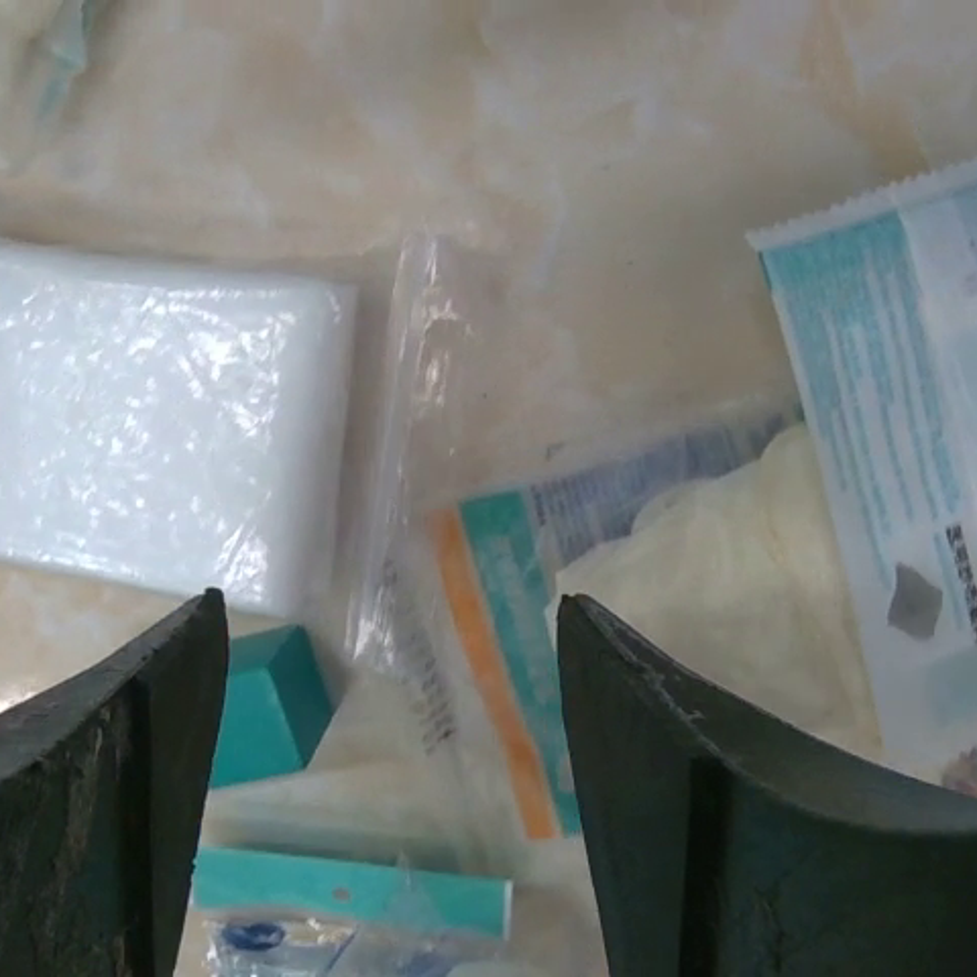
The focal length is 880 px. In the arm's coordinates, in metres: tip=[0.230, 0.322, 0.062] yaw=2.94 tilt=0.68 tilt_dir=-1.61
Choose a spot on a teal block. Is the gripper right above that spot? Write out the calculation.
Teal block: pixel (277, 711)
Spot straight below the gripper: (421, 545)
Error right in the image ≈ -0.027 m
Error up in the image ≈ -0.030 m
Image right, in the arm's axes = (cos(yaw), sin(yaw)) = (cos(2.94), sin(2.94)) = (-0.980, 0.200)
Image up, in the arm's axes = (-sin(yaw), cos(yaw)) = (-0.200, -0.980)
Move = error right × image right + error up × image up = -0.027 × (-0.980, 0.200) + (-0.030) × (-0.200, -0.980) = (0.032, 0.024) m
New position = tip + move = (0.230, 0.322) + (0.032, 0.024) = (0.262, 0.346) m
Distance to move = √(0.032² + 0.024²) = 0.040 m
Lined up (within 0.02 m)? 0.040 ≥ 0.02, so no
